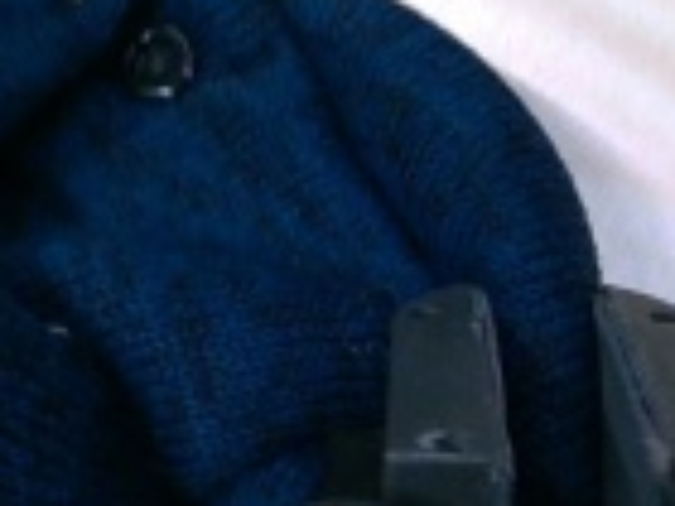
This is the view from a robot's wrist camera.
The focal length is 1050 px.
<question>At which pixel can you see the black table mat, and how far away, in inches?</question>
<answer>not in this picture</answer>
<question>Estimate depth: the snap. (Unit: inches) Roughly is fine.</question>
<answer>5 inches</answer>
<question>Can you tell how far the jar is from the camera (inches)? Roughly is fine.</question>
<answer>jar not visible</answer>
